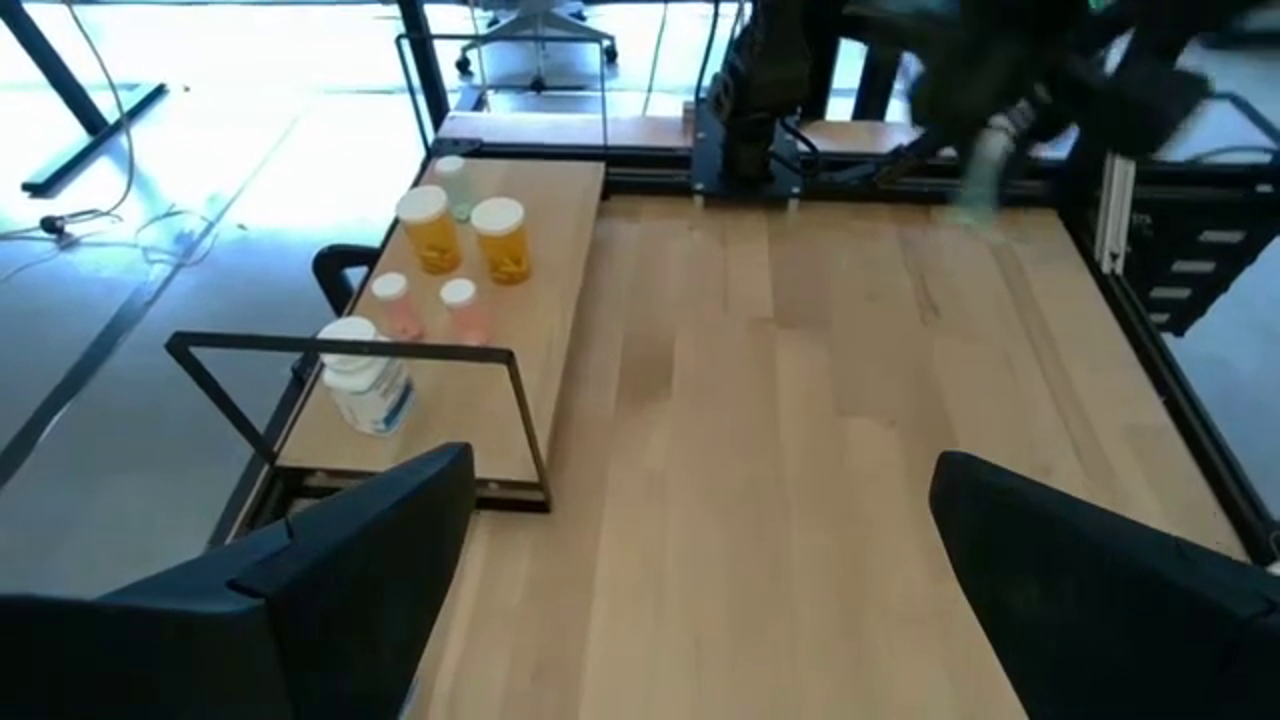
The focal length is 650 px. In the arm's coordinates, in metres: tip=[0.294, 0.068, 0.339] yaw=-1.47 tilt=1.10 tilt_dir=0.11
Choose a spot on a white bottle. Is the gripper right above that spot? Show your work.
White bottle: pixel (367, 381)
Where the gripper would land: below the picture
Offset right in the picture: about -0.206 m
Offset up in the picture: about 0.232 m
Picture right, in the arm's axes = (cos(yaw), sin(yaw)) = (cos(-1.47), sin(-1.47)) = (0.101, -0.995)
Picture up, in the arm's axes = (-sin(yaw), cos(yaw)) = (0.995, 0.101)
Move = offset right * picture right + offset up * picture up = -0.206 * (0.101, -0.995) + 0.232 * (0.995, 0.101) = (0.210, 0.228) m
Target = tip + move = (0.294, 0.068) + (0.210, 0.228) = (0.504, 0.296) m
Length of the move = sqrt(0.210^2 + 0.228^2) = 0.310 m
Lined up (within 0.02 m)? 0.310 >= 0.02, so no
